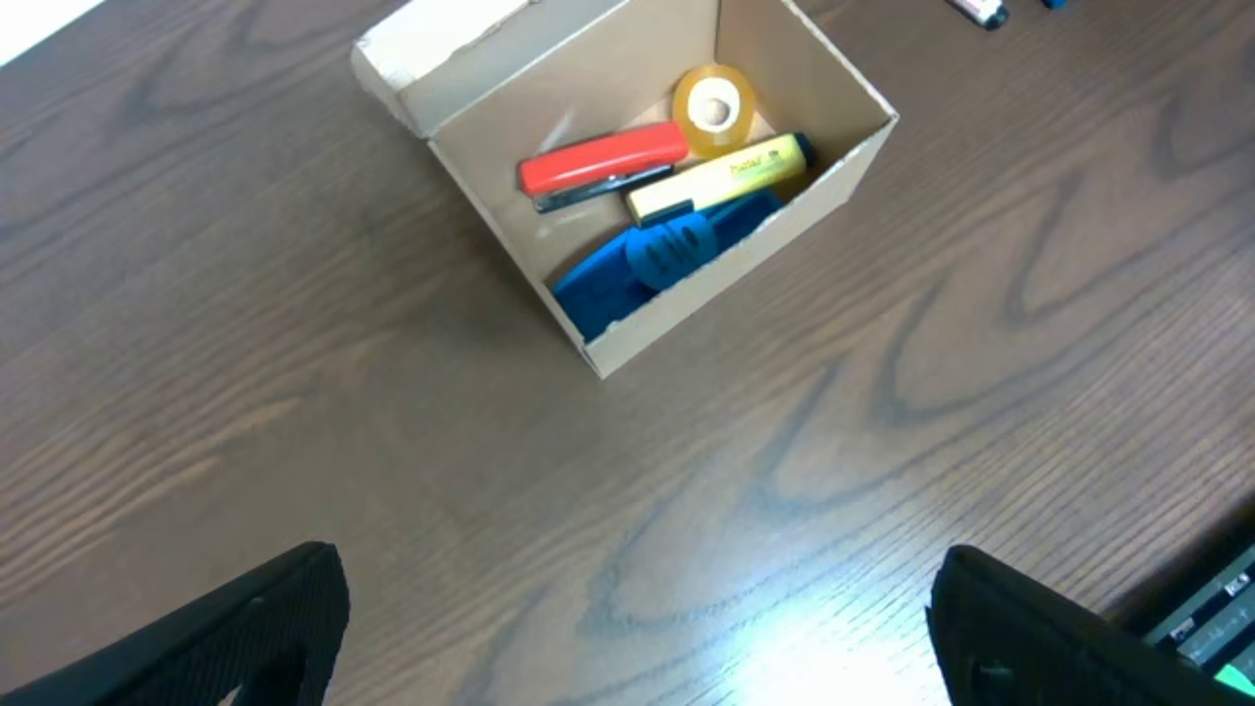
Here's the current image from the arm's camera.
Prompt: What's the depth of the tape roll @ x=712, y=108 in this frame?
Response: The tape roll @ x=712, y=108 appears at a camera distance of 15.8 in.

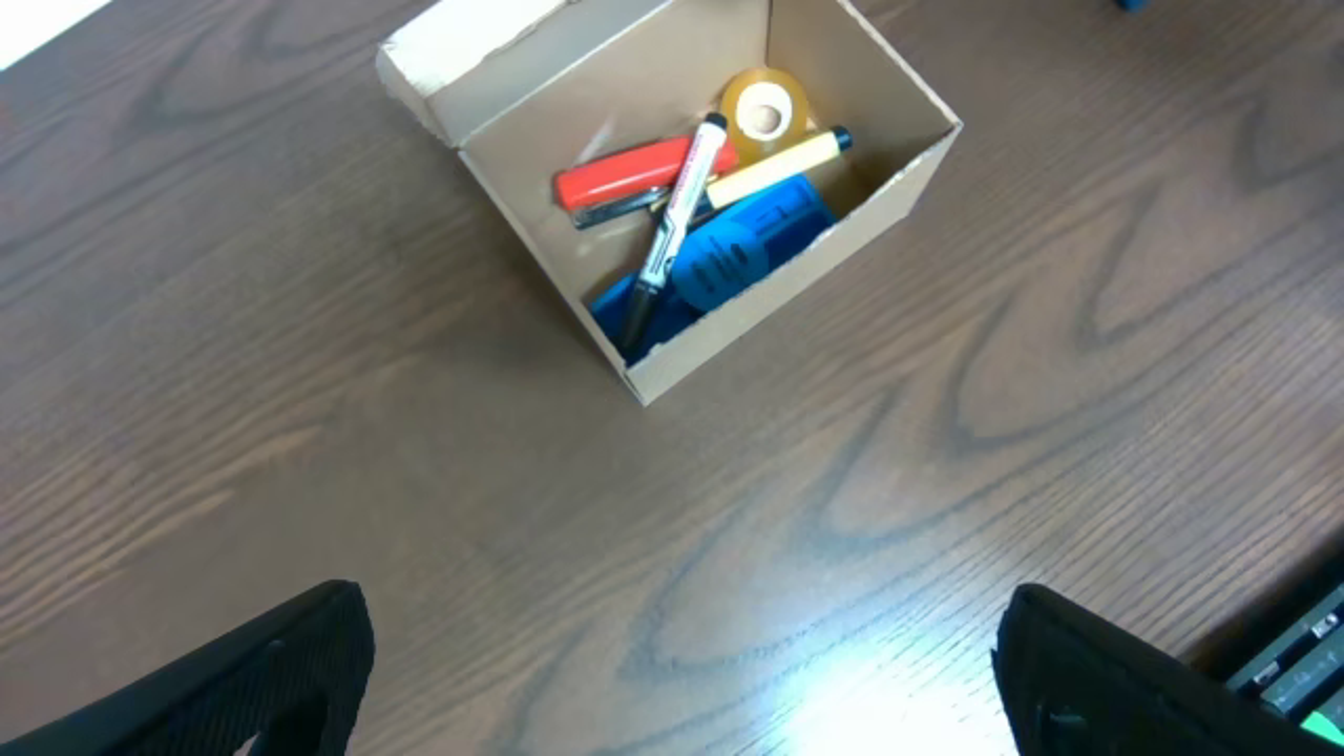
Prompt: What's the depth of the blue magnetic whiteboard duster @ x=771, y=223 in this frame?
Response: The blue magnetic whiteboard duster @ x=771, y=223 appears at a camera distance of 14.8 in.

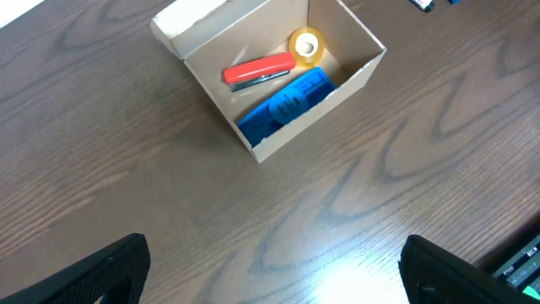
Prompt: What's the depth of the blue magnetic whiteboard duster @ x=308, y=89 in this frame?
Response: The blue magnetic whiteboard duster @ x=308, y=89 appears at a camera distance of 14.8 in.

